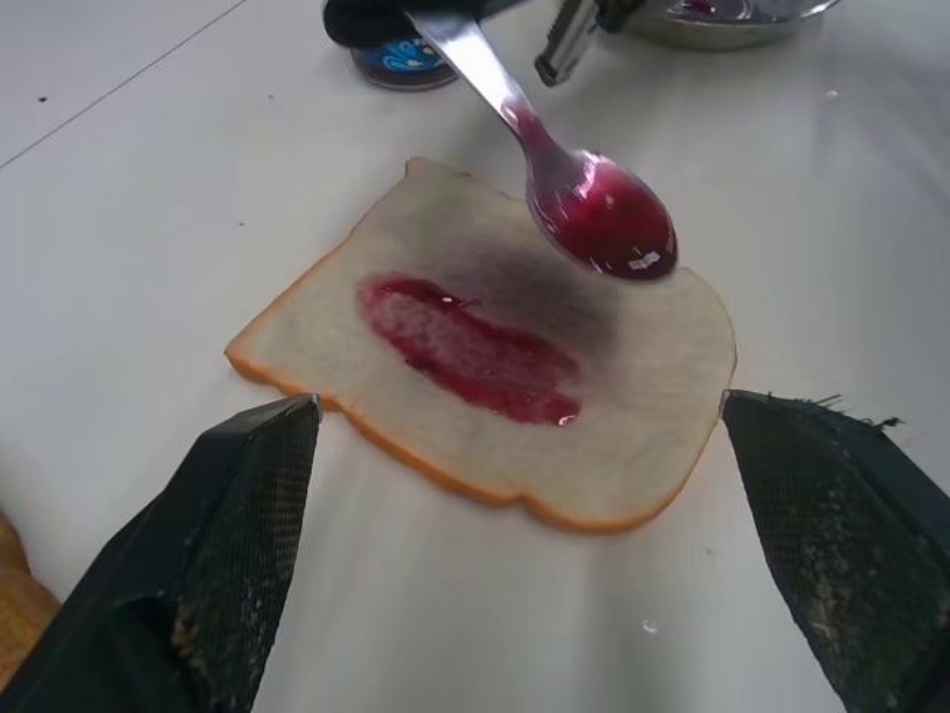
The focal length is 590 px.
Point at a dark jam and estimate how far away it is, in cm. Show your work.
Position in the image: (509, 372)
Endpoints: (360, 294), (579, 409)
Size in pixels = √((579 - 360)² + (409 - 294)²) = 247 px
Actual size ≈ 7.6 cm
Depth = focal length × actual size / size in pixels = 590 × 7.6 / 247 = 18.2 cm
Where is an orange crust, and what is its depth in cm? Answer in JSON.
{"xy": [256, 372], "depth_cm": 17.2}
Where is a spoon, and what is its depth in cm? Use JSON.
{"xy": [598, 222], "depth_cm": 13.3}
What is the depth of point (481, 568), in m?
0.144
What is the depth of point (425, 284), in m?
0.186
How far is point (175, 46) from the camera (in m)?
0.288
